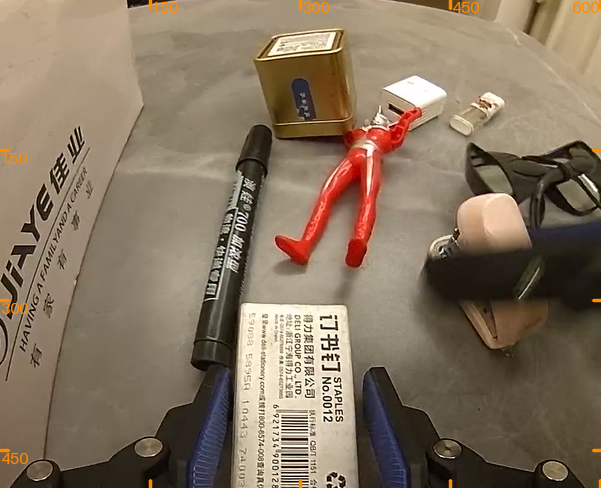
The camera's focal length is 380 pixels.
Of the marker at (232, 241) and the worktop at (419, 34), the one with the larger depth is the worktop.
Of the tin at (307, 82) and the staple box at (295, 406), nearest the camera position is the staple box.
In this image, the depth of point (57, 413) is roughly 10.8cm.
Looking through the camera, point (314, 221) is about 16.7cm away.
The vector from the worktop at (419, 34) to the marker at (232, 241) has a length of 38.6cm.
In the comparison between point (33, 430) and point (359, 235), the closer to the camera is point (33, 430).
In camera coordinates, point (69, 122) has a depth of 12.7cm.
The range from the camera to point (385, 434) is 8.6cm.
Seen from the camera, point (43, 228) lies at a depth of 11.3cm.
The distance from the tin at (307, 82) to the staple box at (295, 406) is 15.5cm.
